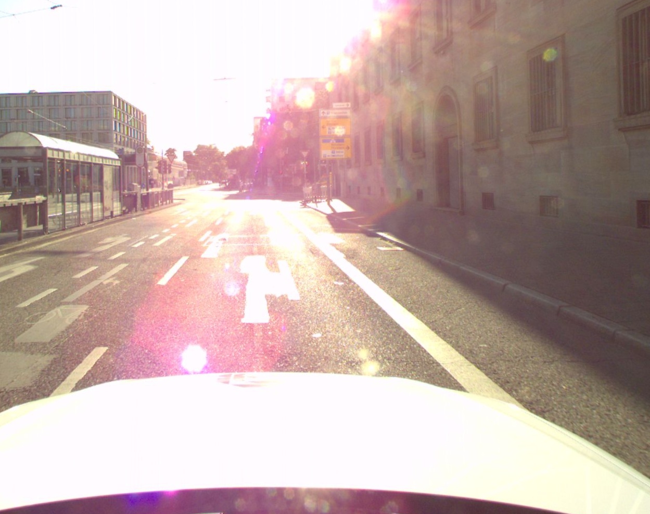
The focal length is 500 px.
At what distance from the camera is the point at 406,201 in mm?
25706

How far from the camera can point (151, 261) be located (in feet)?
31.3

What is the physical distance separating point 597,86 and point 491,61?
512 cm

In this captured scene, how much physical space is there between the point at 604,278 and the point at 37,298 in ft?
25.2

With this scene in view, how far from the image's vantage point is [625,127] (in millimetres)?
10852

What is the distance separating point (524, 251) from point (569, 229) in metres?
3.42

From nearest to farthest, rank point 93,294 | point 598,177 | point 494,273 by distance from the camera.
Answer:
point 93,294 < point 494,273 < point 598,177

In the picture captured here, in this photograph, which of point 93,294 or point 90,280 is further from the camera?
point 90,280

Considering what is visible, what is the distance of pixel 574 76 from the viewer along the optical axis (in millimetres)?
12222

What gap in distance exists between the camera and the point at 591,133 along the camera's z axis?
1188 cm

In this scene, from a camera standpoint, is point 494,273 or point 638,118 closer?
point 494,273

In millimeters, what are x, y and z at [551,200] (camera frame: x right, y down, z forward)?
(5635, -1504, 13835)

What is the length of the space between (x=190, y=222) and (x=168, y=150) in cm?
2427

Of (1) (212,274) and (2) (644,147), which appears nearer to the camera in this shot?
(1) (212,274)

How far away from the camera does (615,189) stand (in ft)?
37.4

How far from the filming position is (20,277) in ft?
25.4

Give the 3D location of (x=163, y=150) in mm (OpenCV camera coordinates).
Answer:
(-13893, -8852, 40722)

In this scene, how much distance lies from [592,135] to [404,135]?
45.7 ft

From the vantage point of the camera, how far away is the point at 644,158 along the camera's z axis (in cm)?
1053

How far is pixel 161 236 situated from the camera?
548 inches

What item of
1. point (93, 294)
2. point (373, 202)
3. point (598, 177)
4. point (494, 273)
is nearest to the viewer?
point (93, 294)

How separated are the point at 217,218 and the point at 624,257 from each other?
1536 centimetres

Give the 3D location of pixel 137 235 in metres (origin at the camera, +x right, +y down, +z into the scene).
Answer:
(-5.61, -0.61, 14.38)
